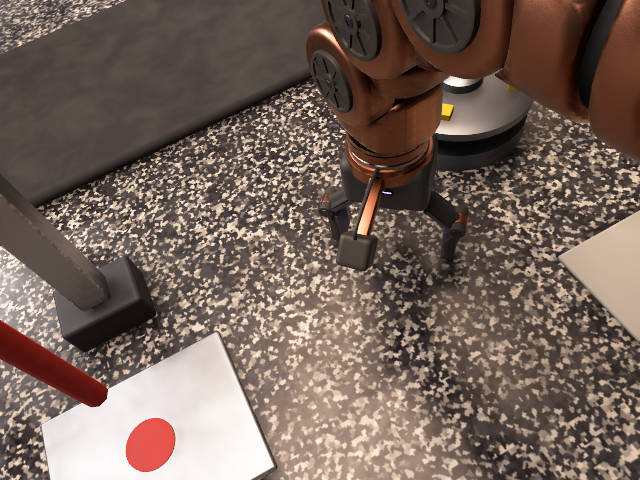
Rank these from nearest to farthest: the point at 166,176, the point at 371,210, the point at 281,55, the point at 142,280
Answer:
1. the point at 371,210
2. the point at 142,280
3. the point at 166,176
4. the point at 281,55

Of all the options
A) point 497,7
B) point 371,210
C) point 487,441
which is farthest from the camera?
point 487,441

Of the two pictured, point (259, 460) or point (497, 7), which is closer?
point (497, 7)

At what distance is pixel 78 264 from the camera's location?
0.45m

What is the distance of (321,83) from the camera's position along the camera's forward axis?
1.134ft

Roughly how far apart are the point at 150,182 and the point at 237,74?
0.19 meters

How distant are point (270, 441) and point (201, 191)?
29.8 cm

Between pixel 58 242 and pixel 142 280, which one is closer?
pixel 58 242

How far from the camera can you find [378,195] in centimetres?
39.1

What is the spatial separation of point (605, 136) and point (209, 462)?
383 mm

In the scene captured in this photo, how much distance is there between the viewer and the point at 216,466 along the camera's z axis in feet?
1.40

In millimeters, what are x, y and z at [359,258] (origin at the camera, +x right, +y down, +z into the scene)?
(28, 13, 370)

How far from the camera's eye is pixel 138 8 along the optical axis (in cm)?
81.6

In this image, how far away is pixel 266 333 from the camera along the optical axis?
0.49 metres

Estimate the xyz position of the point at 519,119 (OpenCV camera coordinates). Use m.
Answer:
(0.199, -0.120, 0.519)

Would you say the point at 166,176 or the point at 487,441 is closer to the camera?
the point at 487,441

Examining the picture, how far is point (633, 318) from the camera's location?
0.44 meters

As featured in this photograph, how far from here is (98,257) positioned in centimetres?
57.8

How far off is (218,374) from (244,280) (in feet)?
0.33

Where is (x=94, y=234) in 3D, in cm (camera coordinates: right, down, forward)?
(-25.9, -0.6, 59.8)

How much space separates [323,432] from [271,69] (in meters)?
0.46

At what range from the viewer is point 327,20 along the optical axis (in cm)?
29.0

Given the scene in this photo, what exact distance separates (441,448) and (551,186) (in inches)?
11.32
